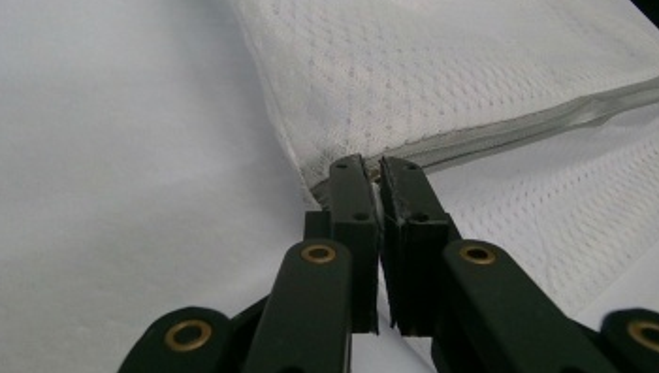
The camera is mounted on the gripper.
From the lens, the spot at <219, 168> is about 6 inches away.
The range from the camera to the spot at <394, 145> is 6 inches.
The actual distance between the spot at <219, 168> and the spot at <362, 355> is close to 3 inches.
